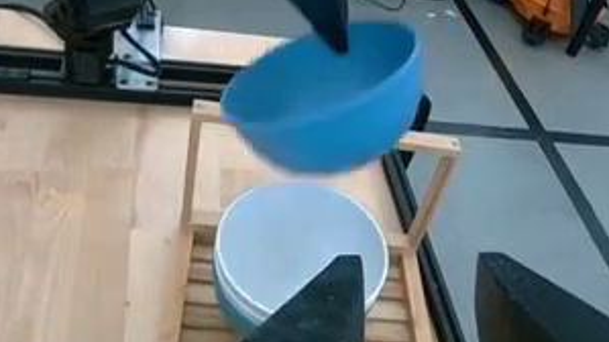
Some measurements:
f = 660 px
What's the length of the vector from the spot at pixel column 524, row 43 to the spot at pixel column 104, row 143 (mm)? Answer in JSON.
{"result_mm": 2661}
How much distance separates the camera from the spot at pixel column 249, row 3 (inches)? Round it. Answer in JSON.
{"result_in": 112}
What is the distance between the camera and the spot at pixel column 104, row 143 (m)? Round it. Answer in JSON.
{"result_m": 0.78}
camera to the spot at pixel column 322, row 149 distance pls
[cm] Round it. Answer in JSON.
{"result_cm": 43}
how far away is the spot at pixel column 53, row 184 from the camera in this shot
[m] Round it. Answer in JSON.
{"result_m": 0.71}
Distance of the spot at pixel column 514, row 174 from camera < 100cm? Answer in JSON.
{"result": false}
